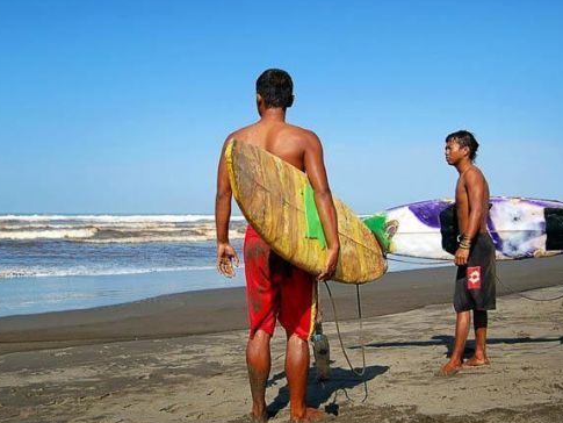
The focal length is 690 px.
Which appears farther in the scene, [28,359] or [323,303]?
[323,303]

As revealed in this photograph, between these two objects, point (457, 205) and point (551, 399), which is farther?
point (457, 205)

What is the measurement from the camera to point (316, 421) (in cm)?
363

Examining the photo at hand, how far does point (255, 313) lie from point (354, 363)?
2212 mm

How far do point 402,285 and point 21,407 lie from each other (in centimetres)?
839

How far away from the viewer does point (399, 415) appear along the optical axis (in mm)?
3725

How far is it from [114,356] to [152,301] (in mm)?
3681

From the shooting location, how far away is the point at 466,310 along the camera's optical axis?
201 inches

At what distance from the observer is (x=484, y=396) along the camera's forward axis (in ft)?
13.3

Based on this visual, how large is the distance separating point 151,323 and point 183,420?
14.2 feet

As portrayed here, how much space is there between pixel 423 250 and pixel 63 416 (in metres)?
3.72

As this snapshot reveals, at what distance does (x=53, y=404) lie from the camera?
4307mm

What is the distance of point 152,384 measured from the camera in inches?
194

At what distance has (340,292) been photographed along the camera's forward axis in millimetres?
10938

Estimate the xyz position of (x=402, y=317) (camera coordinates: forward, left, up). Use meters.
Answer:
(8.33, -1.42, -1.25)

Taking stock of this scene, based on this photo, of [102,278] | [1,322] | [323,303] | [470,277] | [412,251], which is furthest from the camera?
[102,278]

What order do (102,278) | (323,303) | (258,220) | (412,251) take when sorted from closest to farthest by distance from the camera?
(258,220) → (412,251) → (323,303) → (102,278)

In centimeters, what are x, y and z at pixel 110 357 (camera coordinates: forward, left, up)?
(604, 150, -128)

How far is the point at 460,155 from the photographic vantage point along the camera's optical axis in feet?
17.0

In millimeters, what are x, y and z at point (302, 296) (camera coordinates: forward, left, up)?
(3624, -107, -442)

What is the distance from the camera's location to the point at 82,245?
21.9 metres

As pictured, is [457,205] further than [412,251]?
No

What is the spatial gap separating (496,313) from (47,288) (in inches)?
275
